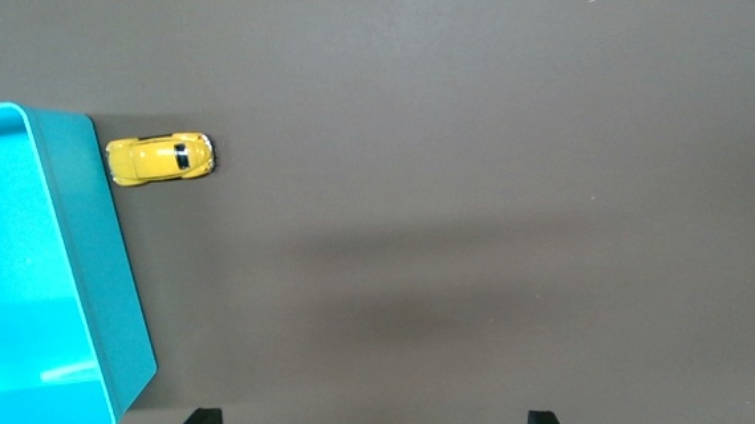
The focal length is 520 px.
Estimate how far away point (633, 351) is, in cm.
57.9
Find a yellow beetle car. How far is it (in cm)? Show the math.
Position in the image: (138, 160)
Edge pixels: (109, 164), (213, 151)
Size in pixels = √((213 − 109)² + (164 − 151)²) = 105 px
Actual size ≈ 10.5 cm
Distance = focal length × actual size / size in pixels = 520 × 10.5 / 105 = 52.0 cm
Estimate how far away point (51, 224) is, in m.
0.563
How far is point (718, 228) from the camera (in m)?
0.544
